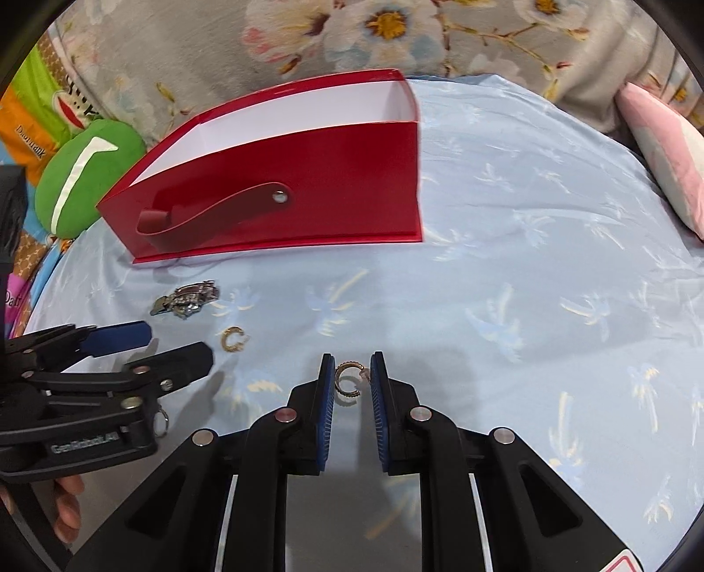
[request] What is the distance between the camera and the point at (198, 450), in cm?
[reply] 5.5 centimeters
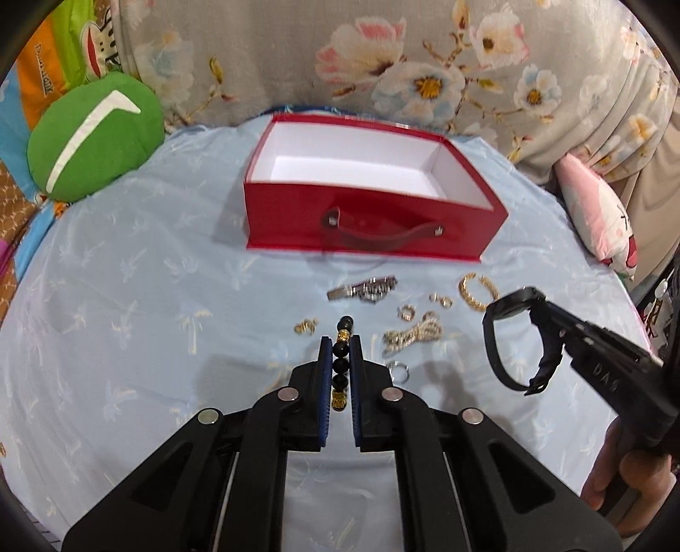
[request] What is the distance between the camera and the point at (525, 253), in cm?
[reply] 39.5 centimeters
